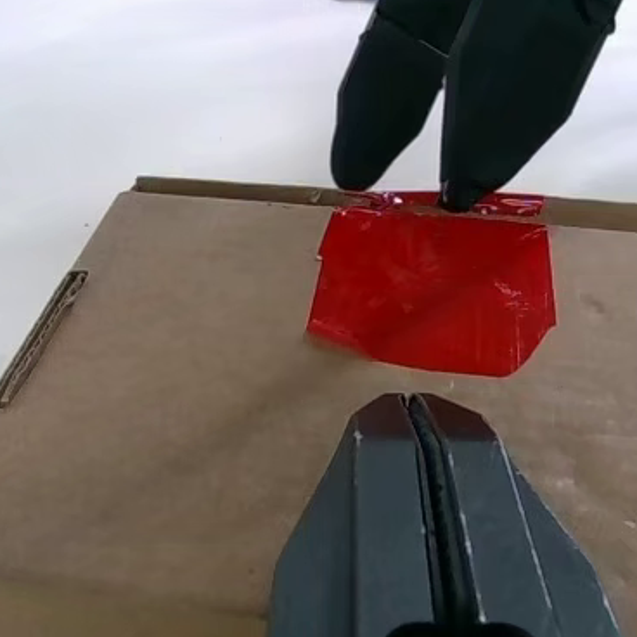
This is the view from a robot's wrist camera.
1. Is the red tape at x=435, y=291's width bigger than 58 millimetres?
No.
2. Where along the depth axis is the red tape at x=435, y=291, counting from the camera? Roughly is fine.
0.13 metres, roughly.
